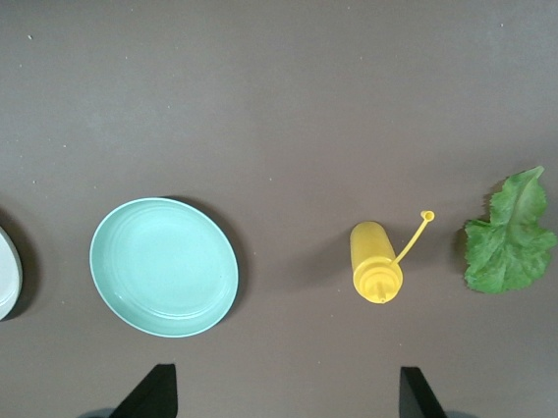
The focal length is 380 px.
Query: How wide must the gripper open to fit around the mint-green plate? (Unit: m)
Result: 0.197 m
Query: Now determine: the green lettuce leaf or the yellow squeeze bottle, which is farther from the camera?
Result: The green lettuce leaf
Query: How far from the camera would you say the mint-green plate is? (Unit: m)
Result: 0.518 m
